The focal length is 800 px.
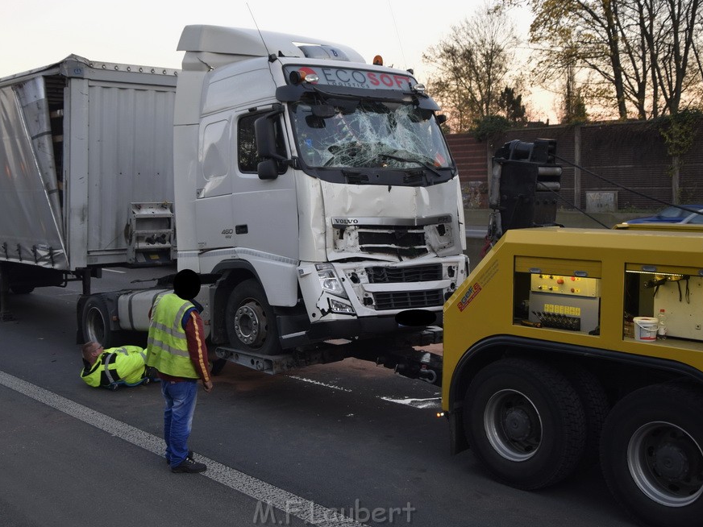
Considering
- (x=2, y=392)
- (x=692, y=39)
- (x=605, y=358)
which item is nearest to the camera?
(x=605, y=358)

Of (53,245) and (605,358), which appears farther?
(53,245)

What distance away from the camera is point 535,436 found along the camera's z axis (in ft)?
17.8

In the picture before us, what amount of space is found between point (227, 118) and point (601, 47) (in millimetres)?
25032

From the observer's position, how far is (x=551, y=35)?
1189 inches

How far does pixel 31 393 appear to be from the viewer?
8.28 meters

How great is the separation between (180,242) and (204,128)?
1260mm

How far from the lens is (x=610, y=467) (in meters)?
4.93

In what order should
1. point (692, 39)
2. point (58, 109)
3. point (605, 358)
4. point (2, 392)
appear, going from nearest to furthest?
point (605, 358) < point (2, 392) < point (58, 109) < point (692, 39)

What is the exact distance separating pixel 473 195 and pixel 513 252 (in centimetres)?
2497

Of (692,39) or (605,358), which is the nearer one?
(605,358)

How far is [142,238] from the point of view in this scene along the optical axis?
989cm

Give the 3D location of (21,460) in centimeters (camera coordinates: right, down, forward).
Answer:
(-258, 154, 617)

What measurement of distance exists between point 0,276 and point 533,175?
9.20 metres

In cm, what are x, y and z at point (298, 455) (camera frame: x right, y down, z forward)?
(-42, 154, 636)

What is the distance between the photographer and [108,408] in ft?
25.5

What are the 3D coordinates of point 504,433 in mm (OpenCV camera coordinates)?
(1073, 1192, 5623)

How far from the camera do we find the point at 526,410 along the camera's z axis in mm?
5457

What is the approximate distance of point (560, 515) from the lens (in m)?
5.11

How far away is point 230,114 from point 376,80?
57.6 inches

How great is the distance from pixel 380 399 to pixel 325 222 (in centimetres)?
217

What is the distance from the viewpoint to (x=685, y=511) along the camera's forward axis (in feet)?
15.1
